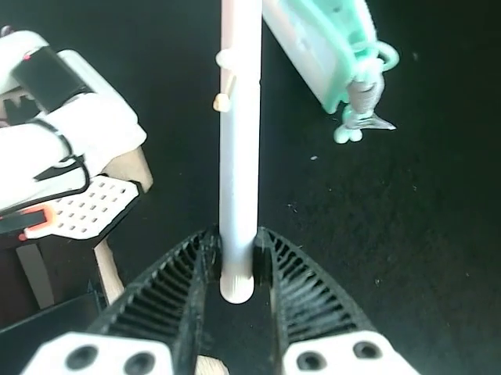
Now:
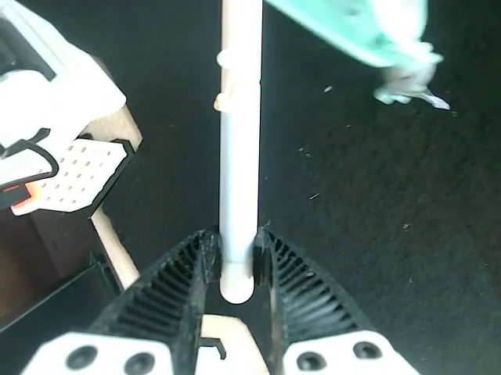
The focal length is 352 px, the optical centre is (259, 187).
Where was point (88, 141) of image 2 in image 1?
[107, 178]
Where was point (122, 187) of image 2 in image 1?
[129, 223]
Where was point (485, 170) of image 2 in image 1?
[443, 238]
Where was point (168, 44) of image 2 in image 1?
[187, 109]
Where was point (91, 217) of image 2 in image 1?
[94, 248]
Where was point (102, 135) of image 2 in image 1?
[118, 176]
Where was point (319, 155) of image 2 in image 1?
[305, 212]
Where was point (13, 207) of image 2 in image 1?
[27, 229]
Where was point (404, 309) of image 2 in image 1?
hidden
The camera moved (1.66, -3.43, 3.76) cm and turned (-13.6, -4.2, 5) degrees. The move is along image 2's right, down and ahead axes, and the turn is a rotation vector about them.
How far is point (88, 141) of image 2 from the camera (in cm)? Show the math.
Same point in image 1: (107, 178)
Lens distortion: small
Without the rotation = (107, 178) rotated by (13.6, 4.2, -5) degrees = (129, 106)
Shift in x = 129 - 88 = 41 px
Pixels from centre = 129 - 259 = -130 px
Depth = (focal length * move right - pixels from centre * move ahead) / shift = (352 * 1.66 - (-130) * 3.76) / 41 = (584.32 - (-488.8)) / 41 = 1073.12 / 41 = 26.2 cm
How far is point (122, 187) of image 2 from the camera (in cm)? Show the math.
Same point in image 1: (129, 223)
Lens distortion: small
Without the rotation = (129, 223) rotated by (13.6, 4.2, -5) degrees = (158, 149)
Shift in y = 149 - 187 = -38 px
Pixels from centre = 149 - 187 = -38 px
Depth = (focal length * move down - pixels from centre * move ahead) / shift = (352 * (-3.43) - (-38) * 3.76) / (-38) = (-1207.36 - (-142.88)) / (-38) = -1064.48 / (-38) = 28.0 cm
